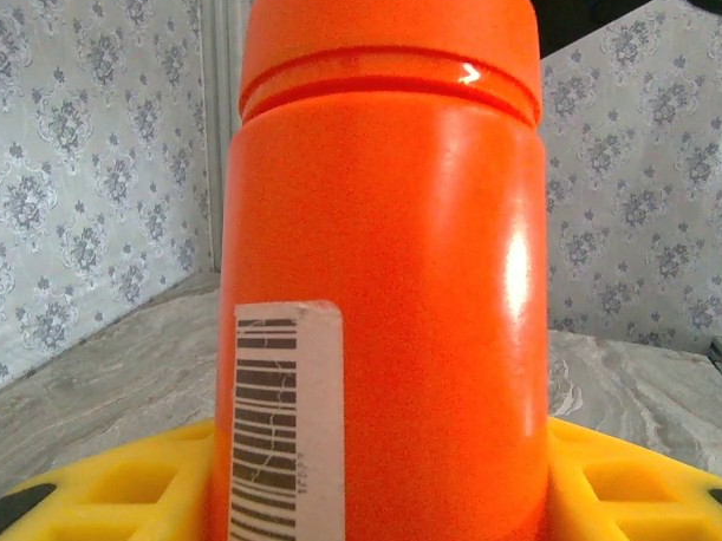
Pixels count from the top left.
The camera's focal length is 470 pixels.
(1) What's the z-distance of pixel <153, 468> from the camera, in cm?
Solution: approximately 6.8 cm
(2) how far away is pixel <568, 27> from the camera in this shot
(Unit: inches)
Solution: approximately 5.8 in
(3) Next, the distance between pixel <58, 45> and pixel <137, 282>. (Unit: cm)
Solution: approximately 27.8 cm
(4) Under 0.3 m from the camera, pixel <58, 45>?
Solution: no
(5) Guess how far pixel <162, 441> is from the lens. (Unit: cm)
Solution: approximately 7.4 cm
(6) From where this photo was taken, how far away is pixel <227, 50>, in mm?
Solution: approximately 653 mm
